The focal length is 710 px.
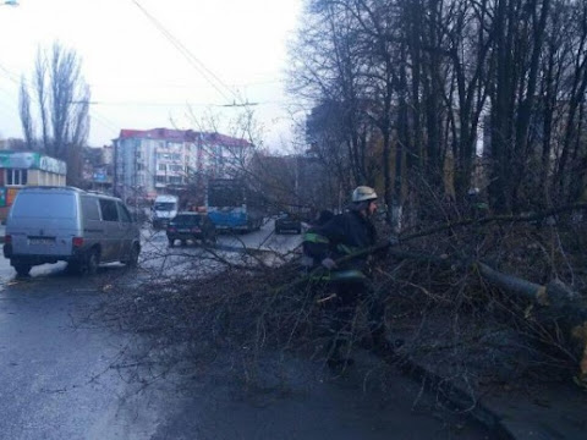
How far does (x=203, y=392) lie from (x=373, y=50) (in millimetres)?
17568

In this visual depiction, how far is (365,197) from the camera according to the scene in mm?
7773

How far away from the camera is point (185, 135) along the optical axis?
497 inches

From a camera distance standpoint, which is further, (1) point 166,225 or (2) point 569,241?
(1) point 166,225

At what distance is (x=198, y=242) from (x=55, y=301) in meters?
3.69

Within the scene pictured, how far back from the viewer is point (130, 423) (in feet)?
18.6

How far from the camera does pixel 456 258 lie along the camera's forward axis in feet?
26.1

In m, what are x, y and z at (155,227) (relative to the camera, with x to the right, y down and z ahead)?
(-2.11, 0.12, 10.93)

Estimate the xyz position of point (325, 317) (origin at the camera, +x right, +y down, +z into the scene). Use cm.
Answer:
(35, 105, 771)

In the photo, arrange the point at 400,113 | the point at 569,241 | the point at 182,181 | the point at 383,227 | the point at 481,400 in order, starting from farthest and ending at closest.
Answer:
the point at 400,113, the point at 182,181, the point at 383,227, the point at 569,241, the point at 481,400

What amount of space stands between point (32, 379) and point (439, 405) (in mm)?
3870

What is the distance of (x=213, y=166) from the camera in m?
11.3

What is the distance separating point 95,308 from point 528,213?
232 inches

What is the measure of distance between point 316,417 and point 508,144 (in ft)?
18.4

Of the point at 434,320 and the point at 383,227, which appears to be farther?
the point at 383,227

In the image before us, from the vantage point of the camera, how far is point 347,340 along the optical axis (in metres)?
7.20

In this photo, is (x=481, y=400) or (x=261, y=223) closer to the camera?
(x=481, y=400)

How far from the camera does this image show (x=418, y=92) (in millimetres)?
23531

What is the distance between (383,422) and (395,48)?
18.3 metres

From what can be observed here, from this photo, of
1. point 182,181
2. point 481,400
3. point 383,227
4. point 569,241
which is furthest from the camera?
point 182,181

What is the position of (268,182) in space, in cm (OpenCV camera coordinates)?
(-38, -56, 1080)

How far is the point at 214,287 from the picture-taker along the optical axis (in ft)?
28.7

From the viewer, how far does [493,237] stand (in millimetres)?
8227
